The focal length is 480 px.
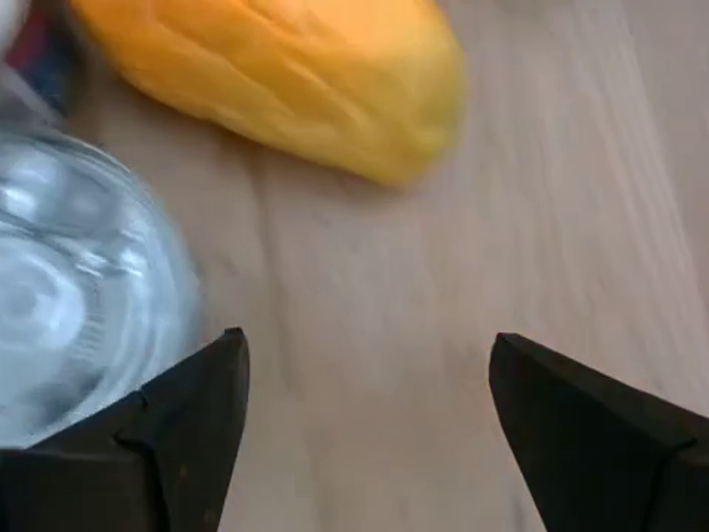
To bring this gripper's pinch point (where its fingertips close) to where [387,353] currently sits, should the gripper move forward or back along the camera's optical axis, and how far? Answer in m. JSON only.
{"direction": "forward", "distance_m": 0.038}

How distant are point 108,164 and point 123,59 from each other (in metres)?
0.028

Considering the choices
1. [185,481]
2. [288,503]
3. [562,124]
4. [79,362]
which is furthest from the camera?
[562,124]

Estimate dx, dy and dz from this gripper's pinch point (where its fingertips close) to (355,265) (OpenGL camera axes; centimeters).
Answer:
(-0.3, 1.9, -4.0)

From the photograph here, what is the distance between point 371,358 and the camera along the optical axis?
146mm

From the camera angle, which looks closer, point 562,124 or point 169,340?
point 169,340

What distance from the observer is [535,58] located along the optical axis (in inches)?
6.75

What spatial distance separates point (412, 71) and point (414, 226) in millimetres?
53

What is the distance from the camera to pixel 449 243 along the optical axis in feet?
0.511

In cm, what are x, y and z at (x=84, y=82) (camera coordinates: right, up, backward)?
(-8.4, 5.7, -14.4)

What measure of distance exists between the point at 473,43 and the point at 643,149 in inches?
2.75

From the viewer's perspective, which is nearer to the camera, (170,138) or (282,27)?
(282,27)

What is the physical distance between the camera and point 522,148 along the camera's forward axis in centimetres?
16.5

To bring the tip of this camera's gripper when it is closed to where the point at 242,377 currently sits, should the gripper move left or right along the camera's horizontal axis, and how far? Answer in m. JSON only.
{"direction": "left", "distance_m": 0.026}

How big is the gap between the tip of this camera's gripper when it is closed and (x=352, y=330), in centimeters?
3.7

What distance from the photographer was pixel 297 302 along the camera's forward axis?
14.5 centimetres

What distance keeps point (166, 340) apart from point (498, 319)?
3.97 inches

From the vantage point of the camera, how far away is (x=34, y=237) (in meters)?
0.105

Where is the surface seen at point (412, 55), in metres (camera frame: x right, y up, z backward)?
(0.013, 0.049, -0.112)

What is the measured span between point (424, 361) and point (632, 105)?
11.8cm

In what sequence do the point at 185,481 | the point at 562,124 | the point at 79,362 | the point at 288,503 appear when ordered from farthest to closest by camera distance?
the point at 562,124 → the point at 288,503 → the point at 79,362 → the point at 185,481

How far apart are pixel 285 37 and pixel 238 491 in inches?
4.71

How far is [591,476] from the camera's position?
0.073 m

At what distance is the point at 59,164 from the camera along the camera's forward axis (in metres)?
0.108

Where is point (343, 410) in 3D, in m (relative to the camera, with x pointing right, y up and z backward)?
(-0.004, -0.043, -0.142)

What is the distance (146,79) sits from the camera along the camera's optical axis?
0.118m

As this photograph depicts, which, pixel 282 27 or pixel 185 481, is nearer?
pixel 185 481
